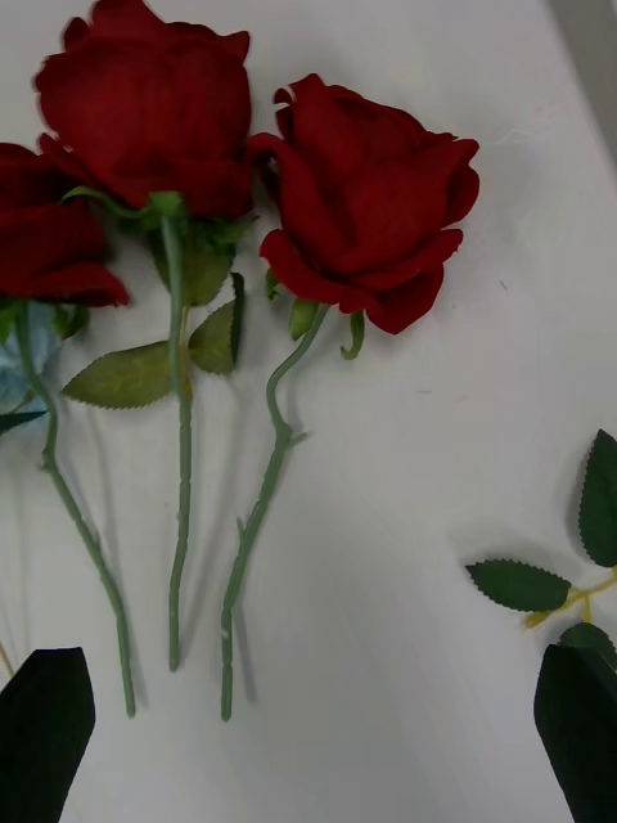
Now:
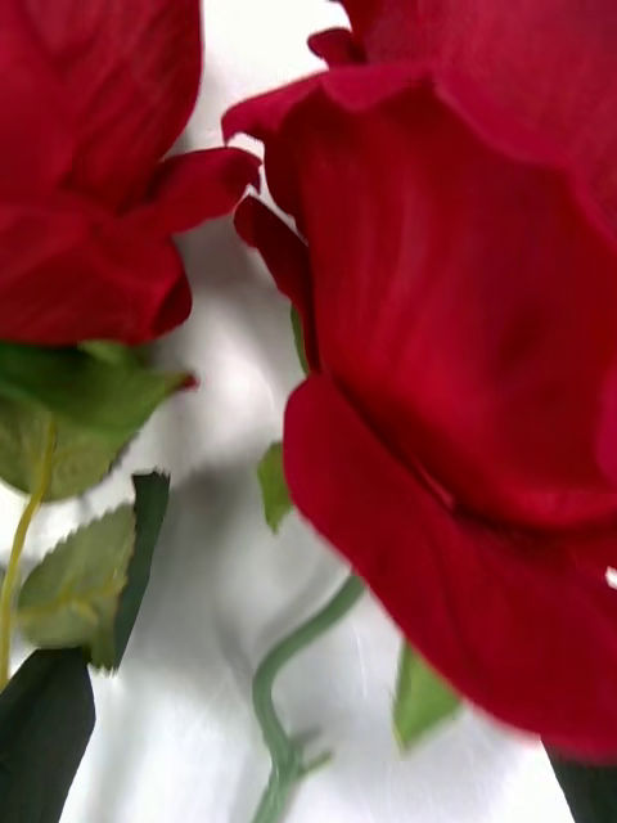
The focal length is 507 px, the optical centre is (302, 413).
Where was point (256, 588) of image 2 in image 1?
[272, 347]
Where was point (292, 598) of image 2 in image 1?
[288, 353]
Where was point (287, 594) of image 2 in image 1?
[286, 351]
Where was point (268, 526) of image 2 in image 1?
[278, 317]
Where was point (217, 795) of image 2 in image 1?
[252, 453]
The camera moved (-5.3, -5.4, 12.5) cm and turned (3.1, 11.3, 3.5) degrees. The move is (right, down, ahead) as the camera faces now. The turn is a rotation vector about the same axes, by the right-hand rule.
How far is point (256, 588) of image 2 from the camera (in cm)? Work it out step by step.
Match in image 1: (272, 347)
Lens distortion: small
Without the rotation = (272, 347) rotated by (-3.1, -11.3, -3.5) degrees = (166, 378)
Shift in y = 378 - 588 = -210 px
Pixels from centre = 378 - 413 = -35 px
Depth = (focal length × move down - pixels from centre × move ahead) / shift = (507 × (-5.4) - (-35) × 12.5) / (-210) = (-2737.8 - (-437.5)) / (-210) = -2300.3 / (-210) = 11.0 cm
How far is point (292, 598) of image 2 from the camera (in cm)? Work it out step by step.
Match in image 1: (288, 353)
Lens distortion: small
Without the rotation = (288, 353) rotated by (-3.1, -11.3, -3.5) degrees = (183, 384)
Shift in y = 384 - 598 = -214 px
Pixels from centre = 384 - 413 = -29 px
Depth = (focal length × move down - pixels from centre × move ahead) / shift = (507 × (-5.4) - (-29) × 12.5) / (-214) = (-2737.8 - (-362.5)) / (-214) = -2375.3 / (-214) = 11.1 cm
